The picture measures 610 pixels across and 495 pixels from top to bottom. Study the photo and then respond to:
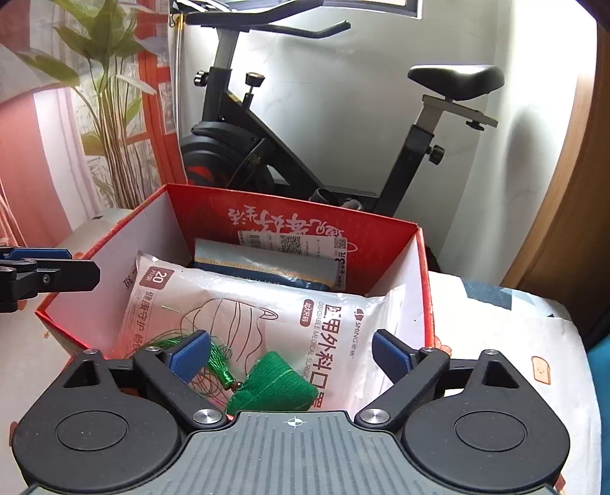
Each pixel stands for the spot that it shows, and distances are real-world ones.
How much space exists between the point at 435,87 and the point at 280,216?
542mm

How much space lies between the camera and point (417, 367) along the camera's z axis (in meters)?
0.079

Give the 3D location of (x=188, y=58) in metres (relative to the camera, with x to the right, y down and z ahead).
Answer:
(-0.412, -0.831, 0.858)

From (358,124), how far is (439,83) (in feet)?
1.388

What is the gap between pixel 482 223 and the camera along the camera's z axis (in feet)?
2.257

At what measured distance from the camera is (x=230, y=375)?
8.93 inches

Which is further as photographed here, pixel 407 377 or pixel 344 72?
pixel 344 72

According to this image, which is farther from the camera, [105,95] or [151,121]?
[151,121]

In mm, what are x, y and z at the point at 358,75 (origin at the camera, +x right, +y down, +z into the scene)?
(225, -643, 779)

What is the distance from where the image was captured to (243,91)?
84.4cm

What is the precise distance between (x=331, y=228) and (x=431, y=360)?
0.227m

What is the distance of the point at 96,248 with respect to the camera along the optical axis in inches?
9.20

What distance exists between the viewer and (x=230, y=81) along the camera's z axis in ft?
2.780

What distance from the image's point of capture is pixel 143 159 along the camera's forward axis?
23.66 inches

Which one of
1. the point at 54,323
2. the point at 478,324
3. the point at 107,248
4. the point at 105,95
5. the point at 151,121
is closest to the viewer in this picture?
the point at 54,323

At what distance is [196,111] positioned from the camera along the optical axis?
3.252 feet

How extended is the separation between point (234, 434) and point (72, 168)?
0.613 meters
